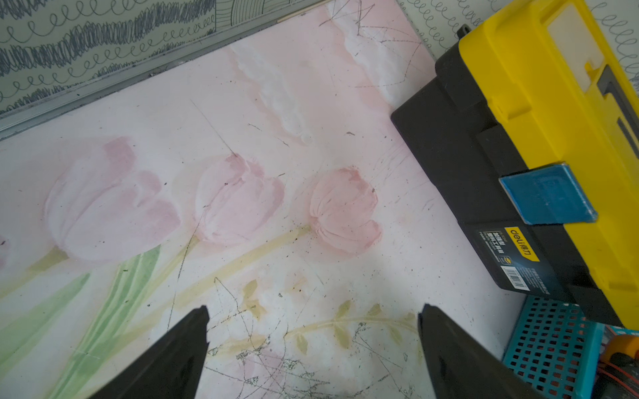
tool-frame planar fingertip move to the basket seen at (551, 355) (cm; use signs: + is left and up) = -31.5, -22.7
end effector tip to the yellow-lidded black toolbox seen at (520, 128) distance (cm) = 26.4
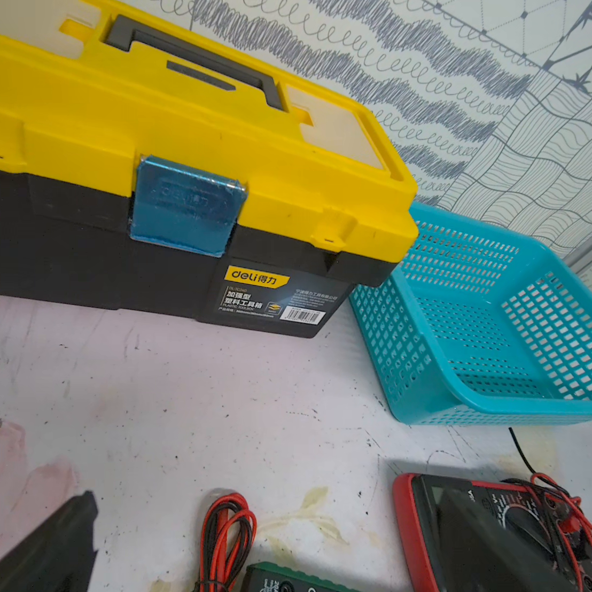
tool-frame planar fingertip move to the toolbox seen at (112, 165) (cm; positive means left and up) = +8.8, +6.5
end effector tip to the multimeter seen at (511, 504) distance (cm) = 31.5
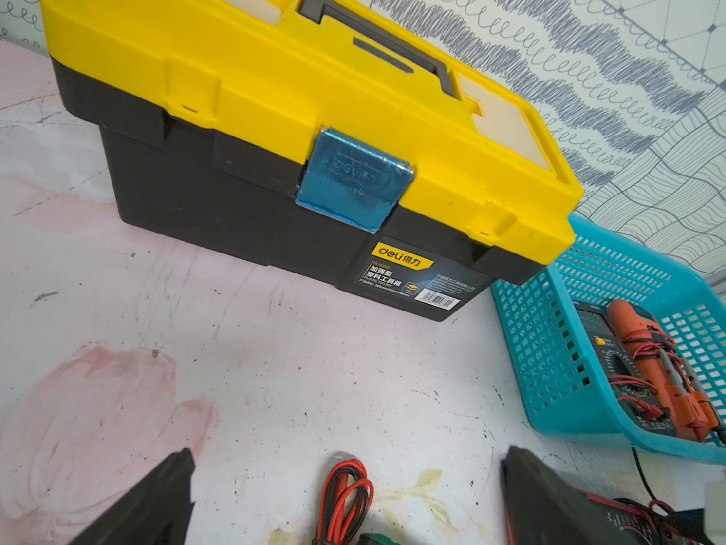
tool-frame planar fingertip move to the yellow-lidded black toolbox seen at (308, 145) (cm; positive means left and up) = +2.5, +6.9
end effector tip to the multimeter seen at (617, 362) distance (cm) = 44.6
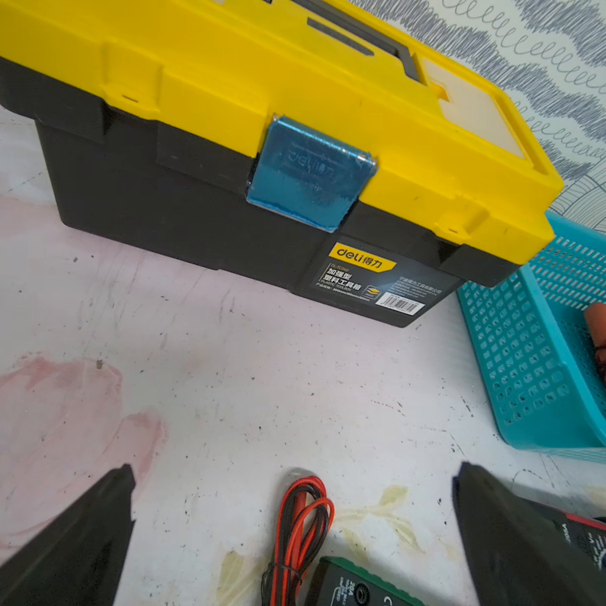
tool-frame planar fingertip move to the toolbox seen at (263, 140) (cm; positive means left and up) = +1.8, +7.4
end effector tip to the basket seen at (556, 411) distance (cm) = 26.4
